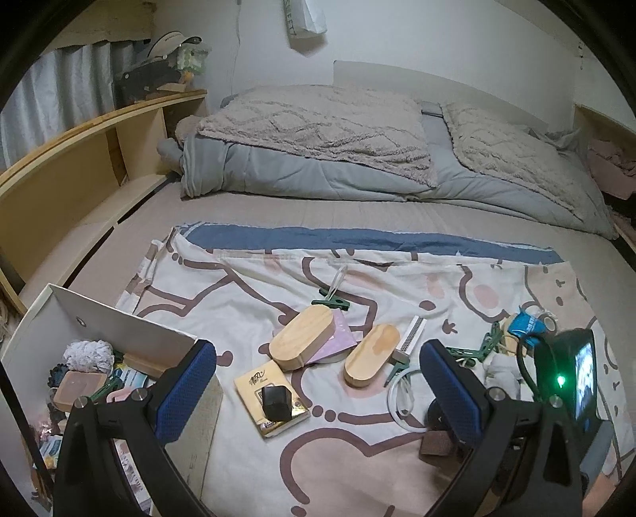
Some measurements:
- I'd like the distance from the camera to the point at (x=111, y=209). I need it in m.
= 0.532
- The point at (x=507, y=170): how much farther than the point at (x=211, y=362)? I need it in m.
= 0.460
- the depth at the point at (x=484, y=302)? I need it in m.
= 0.326
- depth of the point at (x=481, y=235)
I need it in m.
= 0.501
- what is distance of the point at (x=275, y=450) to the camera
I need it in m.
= 0.196
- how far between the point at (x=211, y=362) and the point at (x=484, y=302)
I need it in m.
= 0.392
